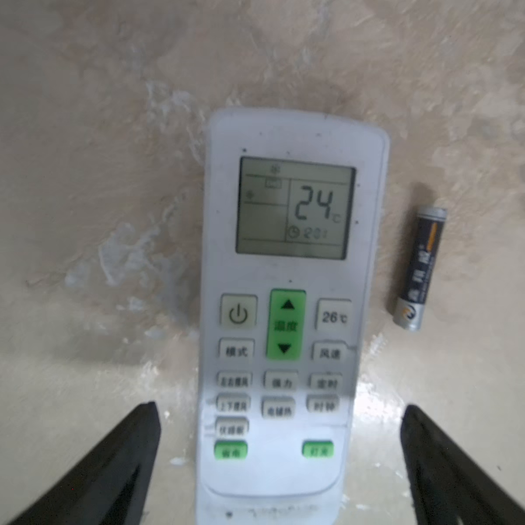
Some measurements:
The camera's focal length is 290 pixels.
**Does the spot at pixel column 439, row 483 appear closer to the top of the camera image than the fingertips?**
no

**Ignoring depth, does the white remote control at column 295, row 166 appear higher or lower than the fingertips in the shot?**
higher

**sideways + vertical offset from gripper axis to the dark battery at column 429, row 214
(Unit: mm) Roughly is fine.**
right 54, up 53

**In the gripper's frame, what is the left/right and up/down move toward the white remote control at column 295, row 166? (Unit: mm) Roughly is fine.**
right 6, up 70

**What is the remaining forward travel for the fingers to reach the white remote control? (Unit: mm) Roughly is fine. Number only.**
27

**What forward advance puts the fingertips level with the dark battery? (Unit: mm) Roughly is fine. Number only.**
35

